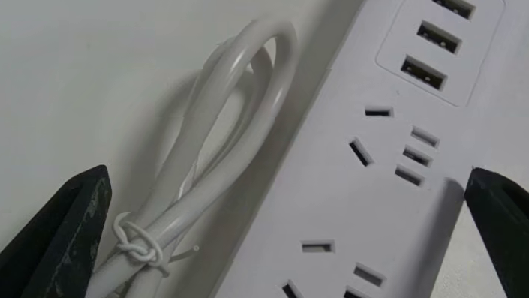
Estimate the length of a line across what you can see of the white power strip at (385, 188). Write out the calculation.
Physical size ~ 4.8 cm
Edge pixels: (291, 142), (455, 223)
Size in the image = sqrt((455 - 291)**2 + (223 - 142)**2) = 183 px
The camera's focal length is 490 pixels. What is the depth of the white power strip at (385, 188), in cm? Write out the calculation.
Distance from the camera = focal length * physical size / size in the image = 490 * 4.8 / 183 = 12.9 cm
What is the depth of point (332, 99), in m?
0.134
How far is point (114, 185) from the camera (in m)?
0.151
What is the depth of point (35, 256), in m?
0.087
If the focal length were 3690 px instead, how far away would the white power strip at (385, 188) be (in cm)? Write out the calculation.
Distance from the camera = focal length * physical size / size in the image = 3690 * 4.8 / 183 = 96.8 cm
